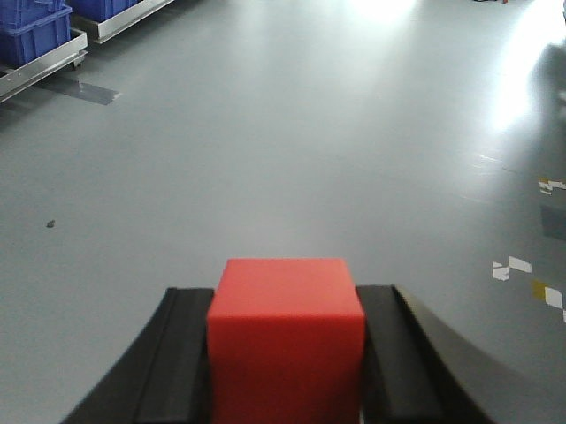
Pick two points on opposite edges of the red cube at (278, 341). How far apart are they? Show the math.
Real span ~ 3.5 cm
Endpoints: (208, 341), (363, 341)
Span in pixels = 363 - 208 = 155 px
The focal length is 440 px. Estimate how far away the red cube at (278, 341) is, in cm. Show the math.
Distance = focal length * real span / span in pixels = 440 * 3.5 / 155 = 9.9 cm
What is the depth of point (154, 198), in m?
1.59
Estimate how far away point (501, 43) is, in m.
2.85
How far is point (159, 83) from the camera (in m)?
2.23
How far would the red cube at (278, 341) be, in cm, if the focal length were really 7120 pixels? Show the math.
Distance = focal length * real span / span in pixels = 7120 * 3.5 / 155 = 160.8 cm
